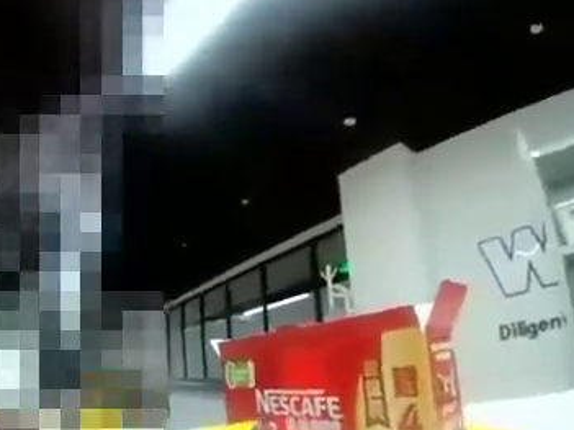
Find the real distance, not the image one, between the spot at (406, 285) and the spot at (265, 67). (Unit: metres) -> 1.82
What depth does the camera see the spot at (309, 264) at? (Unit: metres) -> 4.22
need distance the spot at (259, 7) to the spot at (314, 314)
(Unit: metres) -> 3.33
